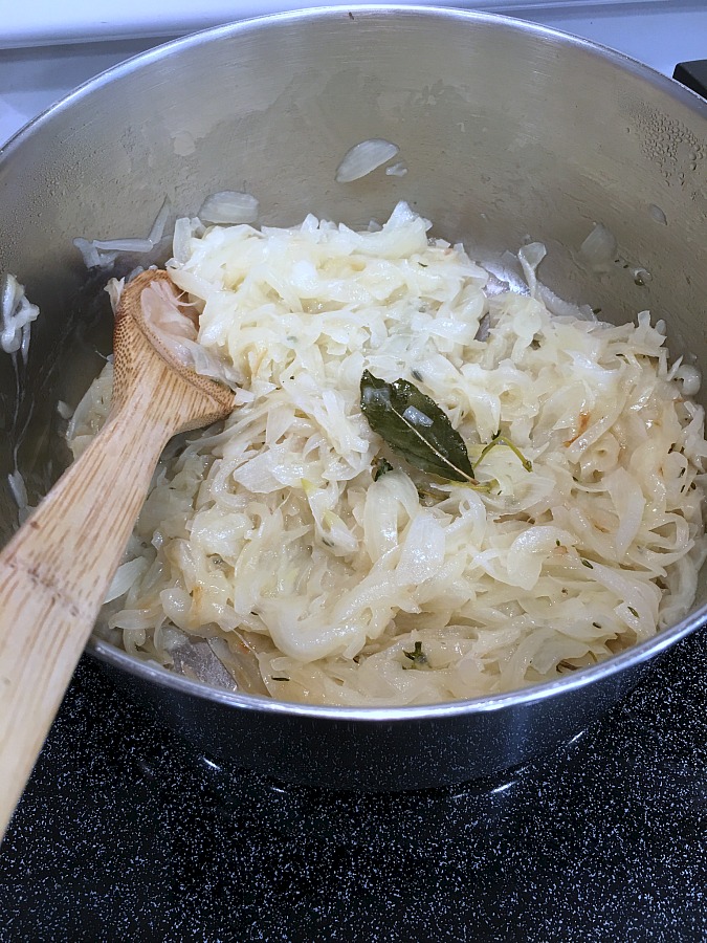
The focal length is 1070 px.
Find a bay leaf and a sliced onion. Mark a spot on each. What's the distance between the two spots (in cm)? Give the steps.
Bay leaf: pixel (415, 428), depth ≈ 36.4 cm
Sliced onion: pixel (365, 159), depth ≈ 42.1 cm
Offset across the image ≈ 10.9 cm
Depth offset = 42.1 − 36.4 = 5.7 cm
Distance = √(offset across the image² + depth offset²) = √(10.9² + 5.7²) = 12.3 cm
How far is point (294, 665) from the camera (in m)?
0.325
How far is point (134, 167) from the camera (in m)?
0.386
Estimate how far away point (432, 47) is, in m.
0.386
